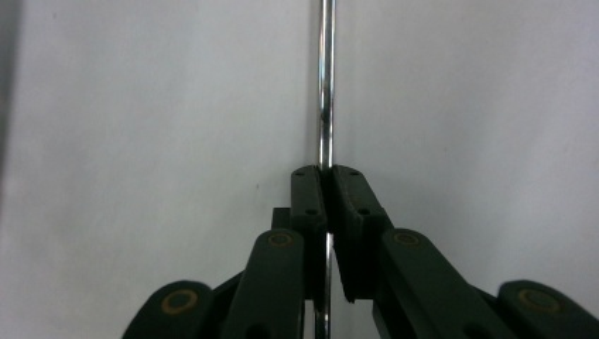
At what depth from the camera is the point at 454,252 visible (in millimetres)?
118

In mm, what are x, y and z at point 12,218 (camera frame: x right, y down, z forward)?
(-99, 17, 105)

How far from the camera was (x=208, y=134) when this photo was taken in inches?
4.11

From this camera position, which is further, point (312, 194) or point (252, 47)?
point (252, 47)

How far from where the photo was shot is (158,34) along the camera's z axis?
98 millimetres

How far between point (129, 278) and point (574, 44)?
0.589 ft

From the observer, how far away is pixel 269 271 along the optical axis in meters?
0.06

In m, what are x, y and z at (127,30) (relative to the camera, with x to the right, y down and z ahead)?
(-0.055, -0.045, 0.097)

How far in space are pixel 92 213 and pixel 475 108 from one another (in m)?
0.14

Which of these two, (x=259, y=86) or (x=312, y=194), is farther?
(x=259, y=86)

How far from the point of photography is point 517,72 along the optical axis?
10.7cm

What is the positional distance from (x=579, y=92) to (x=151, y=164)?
0.15 metres

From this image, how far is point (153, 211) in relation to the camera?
108 mm

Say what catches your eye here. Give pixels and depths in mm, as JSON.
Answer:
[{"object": "metal rod", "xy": [325, 85], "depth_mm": 103}]

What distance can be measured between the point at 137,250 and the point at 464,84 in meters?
0.13

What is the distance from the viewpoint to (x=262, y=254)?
65 millimetres

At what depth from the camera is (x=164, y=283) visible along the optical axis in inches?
4.44
